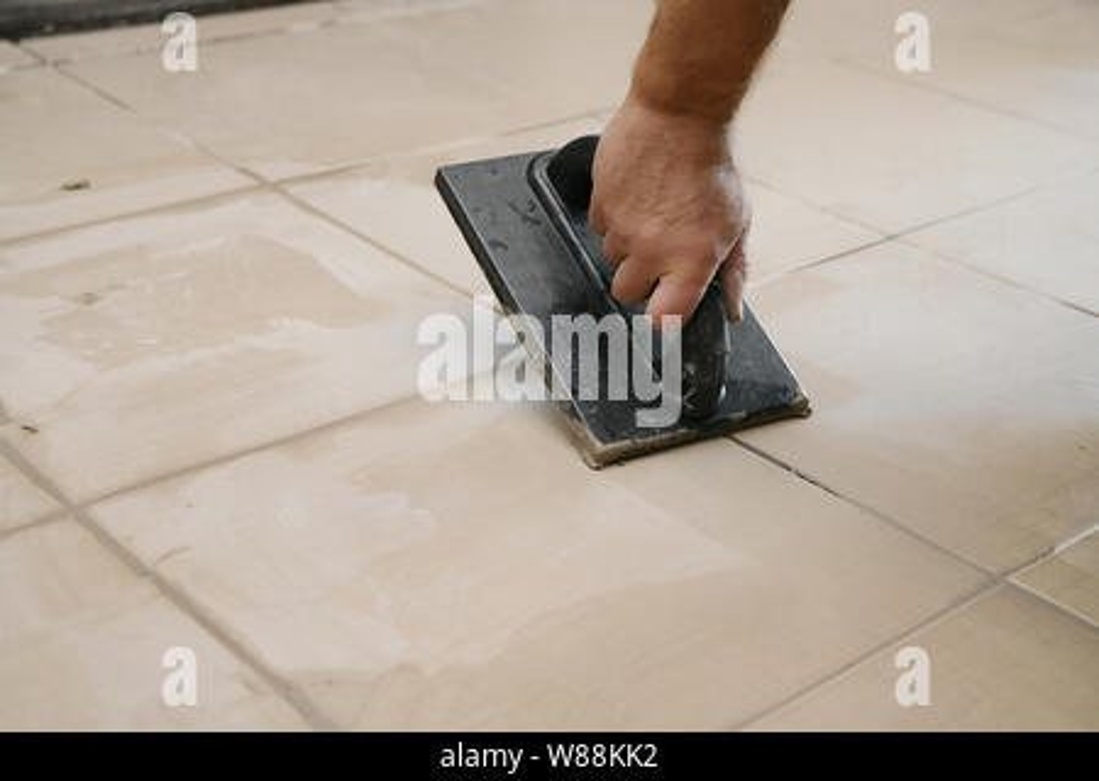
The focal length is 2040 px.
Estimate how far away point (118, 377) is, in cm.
116.3
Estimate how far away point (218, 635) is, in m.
0.965
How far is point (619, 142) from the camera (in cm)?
106.9
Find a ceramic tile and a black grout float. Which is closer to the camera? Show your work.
Ceramic tile: at (533, 572), depth ≈ 102.0 cm
Black grout float: at (606, 333), depth ≈ 114.5 cm
Comparison: 102.0 < 114.5
Answer: ceramic tile
